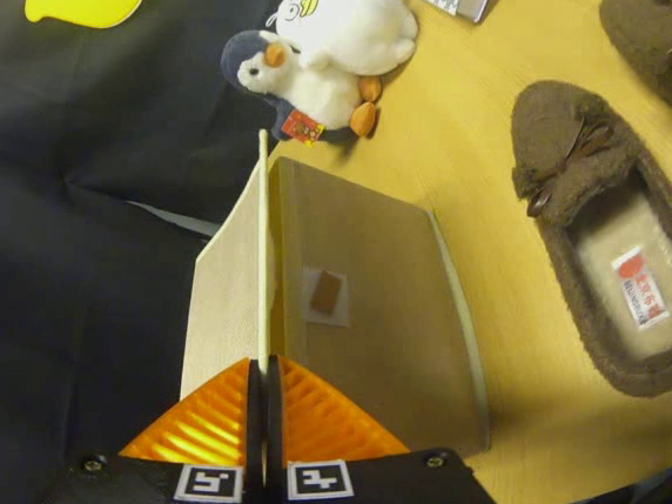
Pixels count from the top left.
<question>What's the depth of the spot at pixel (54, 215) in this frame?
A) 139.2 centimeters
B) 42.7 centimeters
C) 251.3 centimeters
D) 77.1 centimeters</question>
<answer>D) 77.1 centimeters</answer>
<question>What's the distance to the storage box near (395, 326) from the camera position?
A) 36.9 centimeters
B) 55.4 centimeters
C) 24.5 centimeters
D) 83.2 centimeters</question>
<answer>C) 24.5 centimeters</answer>
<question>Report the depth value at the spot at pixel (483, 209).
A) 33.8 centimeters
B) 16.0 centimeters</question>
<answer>A) 33.8 centimeters</answer>
